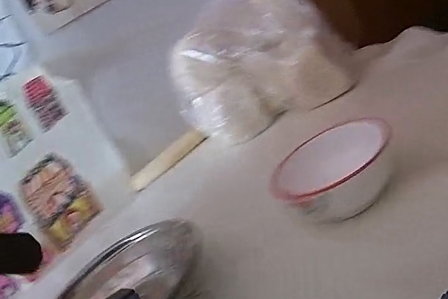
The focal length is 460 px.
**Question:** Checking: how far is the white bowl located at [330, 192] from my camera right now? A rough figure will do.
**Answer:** ~28 cm

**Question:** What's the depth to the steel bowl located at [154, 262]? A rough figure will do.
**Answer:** ~36 cm

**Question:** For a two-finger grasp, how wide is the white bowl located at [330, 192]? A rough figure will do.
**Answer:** ~7 cm

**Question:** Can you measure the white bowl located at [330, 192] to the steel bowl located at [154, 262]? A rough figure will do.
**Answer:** ~16 cm

